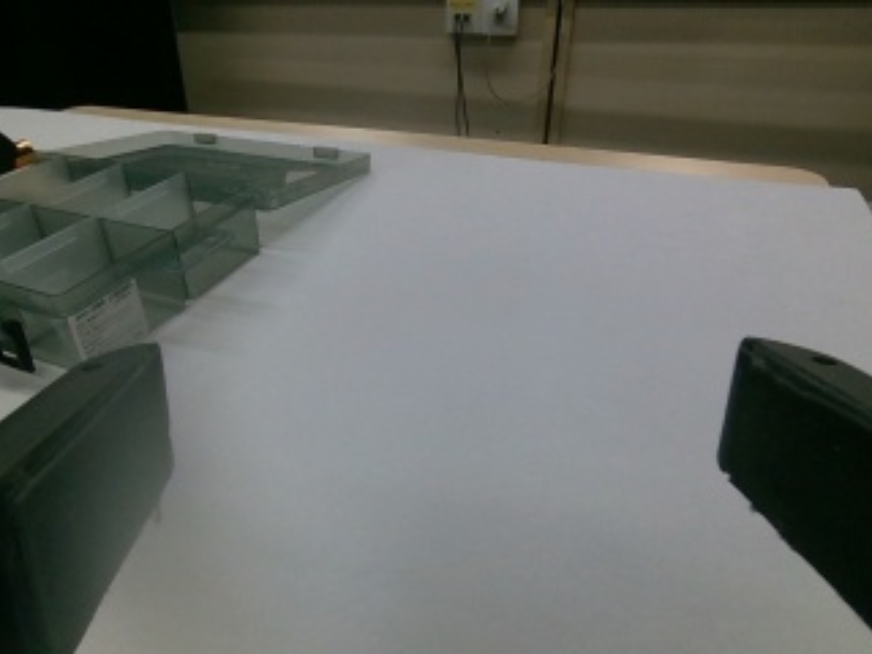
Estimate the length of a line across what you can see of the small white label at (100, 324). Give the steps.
Real size ≈ 3.1 cm
Opposite edges: (74, 338), (140, 305)
Apparent size = √((140 − 74)² + (338 − 305)²) = 74 px
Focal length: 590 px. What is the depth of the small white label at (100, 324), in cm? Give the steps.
Depth = focal length × real size ÷ apparent size = 590 × 3.1 ÷ 74 = 24.7 cm
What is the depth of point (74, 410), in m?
0.070
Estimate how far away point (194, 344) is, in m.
0.265
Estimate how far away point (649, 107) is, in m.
1.420
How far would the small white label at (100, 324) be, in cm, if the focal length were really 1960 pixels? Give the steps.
Depth = focal length × real size ÷ apparent size = 1960 × 3.1 ÷ 74 = 82.1 cm
